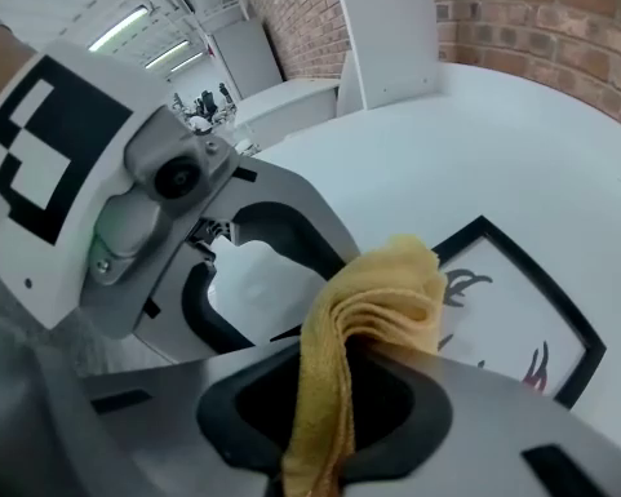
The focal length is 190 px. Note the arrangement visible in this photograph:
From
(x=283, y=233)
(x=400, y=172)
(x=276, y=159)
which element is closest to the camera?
(x=283, y=233)

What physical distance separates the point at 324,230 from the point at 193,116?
5.215 meters

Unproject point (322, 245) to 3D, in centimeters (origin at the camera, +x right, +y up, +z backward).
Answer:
(0.6, 0.1, -10.8)

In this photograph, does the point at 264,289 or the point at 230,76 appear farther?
the point at 230,76

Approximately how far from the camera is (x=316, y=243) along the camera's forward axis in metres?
0.108

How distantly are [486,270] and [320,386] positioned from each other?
5.45 inches

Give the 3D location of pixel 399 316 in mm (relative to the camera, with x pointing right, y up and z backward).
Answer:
(49, -38, -99)

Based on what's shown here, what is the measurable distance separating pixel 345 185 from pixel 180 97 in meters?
5.442

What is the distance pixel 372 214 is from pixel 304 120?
897 mm

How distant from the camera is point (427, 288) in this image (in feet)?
0.345

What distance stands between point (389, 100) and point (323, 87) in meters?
0.623

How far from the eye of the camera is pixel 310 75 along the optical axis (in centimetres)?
117.5

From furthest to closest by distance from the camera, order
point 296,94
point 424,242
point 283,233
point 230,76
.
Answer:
point 230,76, point 296,94, point 424,242, point 283,233

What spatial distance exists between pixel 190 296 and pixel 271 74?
2401 millimetres

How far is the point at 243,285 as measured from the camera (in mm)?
196

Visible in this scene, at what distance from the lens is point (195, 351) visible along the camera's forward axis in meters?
0.077

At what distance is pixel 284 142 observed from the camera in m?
0.388

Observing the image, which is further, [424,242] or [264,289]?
[264,289]

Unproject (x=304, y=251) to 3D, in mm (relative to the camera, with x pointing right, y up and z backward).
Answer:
(-4, -2, -121)

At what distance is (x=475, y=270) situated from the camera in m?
0.116

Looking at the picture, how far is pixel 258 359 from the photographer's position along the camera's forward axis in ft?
0.251

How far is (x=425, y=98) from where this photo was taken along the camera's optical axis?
0.343 metres

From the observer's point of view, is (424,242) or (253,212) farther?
(424,242)
